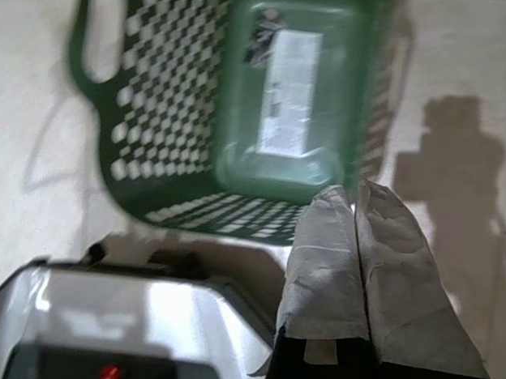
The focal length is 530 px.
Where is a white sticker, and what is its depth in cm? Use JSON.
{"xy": [298, 44], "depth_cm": 80.4}
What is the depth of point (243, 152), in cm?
81.7
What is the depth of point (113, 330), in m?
0.60
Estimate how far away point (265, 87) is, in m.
0.81
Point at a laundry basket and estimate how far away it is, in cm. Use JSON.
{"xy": [233, 103], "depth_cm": 81.3}
